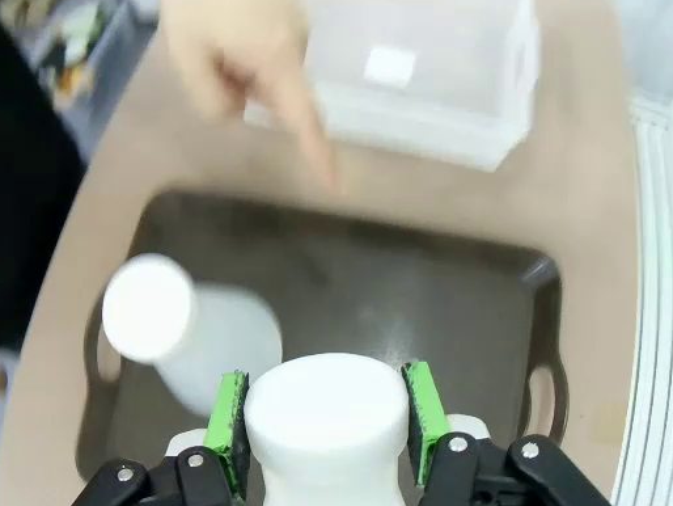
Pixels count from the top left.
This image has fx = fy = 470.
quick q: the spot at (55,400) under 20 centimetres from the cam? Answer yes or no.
No
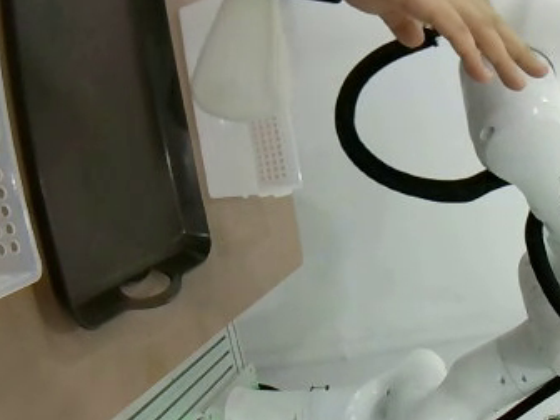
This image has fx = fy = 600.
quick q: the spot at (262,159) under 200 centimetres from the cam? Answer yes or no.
Yes
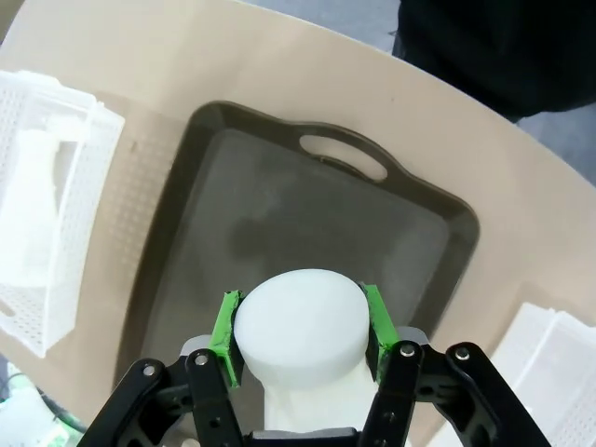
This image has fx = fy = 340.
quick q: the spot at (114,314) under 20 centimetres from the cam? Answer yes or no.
No
